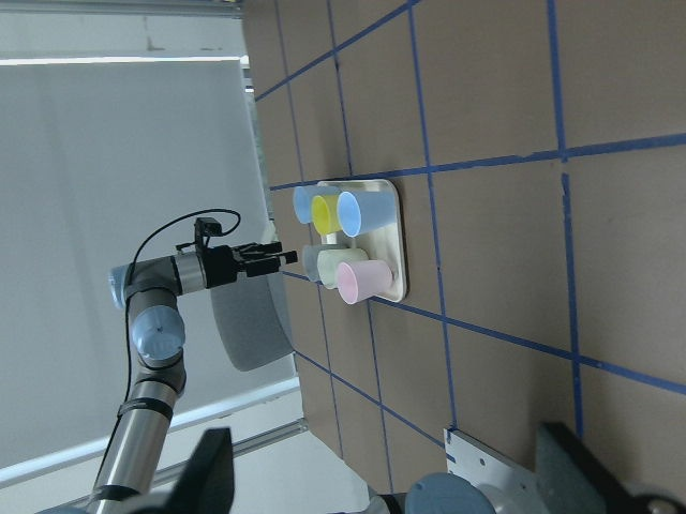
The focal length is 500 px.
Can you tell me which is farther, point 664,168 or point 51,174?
point 51,174

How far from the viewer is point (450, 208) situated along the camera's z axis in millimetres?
731

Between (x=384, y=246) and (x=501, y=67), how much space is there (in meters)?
0.387

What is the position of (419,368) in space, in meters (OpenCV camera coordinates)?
(0.132, 0.199, 0.885)

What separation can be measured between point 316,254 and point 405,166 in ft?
1.012

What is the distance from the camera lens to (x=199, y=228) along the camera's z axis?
2.847ft

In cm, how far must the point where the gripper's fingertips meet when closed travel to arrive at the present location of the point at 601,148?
46.0

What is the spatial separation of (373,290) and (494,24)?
1.526 feet

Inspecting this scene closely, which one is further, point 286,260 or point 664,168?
point 286,260

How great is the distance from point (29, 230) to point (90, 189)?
306 millimetres

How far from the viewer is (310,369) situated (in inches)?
54.13

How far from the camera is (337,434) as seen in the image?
129.2 cm

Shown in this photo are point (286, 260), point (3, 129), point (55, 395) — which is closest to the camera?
point (286, 260)

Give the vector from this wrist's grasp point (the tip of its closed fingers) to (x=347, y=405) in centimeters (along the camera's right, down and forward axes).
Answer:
(-0.6, 29.8, 103.3)

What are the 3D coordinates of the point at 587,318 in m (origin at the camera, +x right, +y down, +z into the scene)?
(0.273, 0.069, 0.561)

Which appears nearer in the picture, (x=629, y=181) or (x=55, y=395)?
(x=629, y=181)

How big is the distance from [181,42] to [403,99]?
193.9cm

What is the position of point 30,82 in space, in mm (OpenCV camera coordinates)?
(-1333, -739, 2100)

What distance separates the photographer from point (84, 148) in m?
2.216

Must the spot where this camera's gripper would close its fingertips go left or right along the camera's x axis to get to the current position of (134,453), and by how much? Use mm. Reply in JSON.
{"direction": "left", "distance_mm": 315}

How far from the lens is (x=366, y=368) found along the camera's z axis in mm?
1075

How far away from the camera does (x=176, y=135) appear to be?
239.0 cm

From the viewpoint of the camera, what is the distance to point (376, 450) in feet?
3.623

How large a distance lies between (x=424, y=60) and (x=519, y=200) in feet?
0.842

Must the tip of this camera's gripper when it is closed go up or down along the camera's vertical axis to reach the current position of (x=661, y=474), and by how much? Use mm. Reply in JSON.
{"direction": "down", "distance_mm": 171}

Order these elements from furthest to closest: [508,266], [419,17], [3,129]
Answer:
[3,129] > [419,17] > [508,266]

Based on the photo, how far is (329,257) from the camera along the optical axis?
0.941 metres
